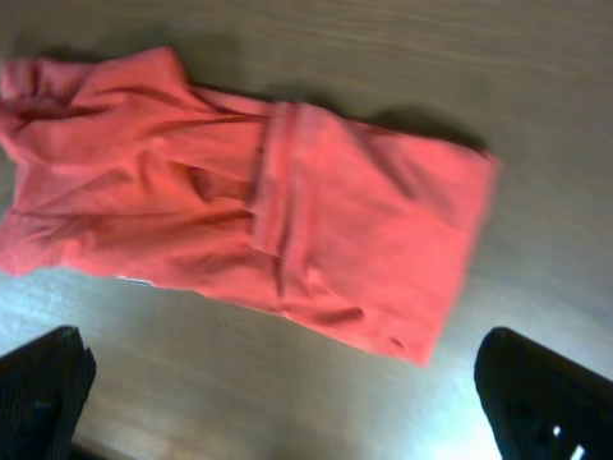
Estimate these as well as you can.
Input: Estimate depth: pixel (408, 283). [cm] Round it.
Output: Maybe 32 cm.
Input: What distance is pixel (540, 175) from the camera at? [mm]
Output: Around 342 mm.
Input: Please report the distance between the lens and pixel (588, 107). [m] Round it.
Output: 0.33 m, roughly.
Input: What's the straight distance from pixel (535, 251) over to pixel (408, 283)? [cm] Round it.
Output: About 12 cm, straight-line.
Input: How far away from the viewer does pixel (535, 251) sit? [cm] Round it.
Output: I'd say 35 cm.
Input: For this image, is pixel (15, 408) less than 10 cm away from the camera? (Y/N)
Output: Y.
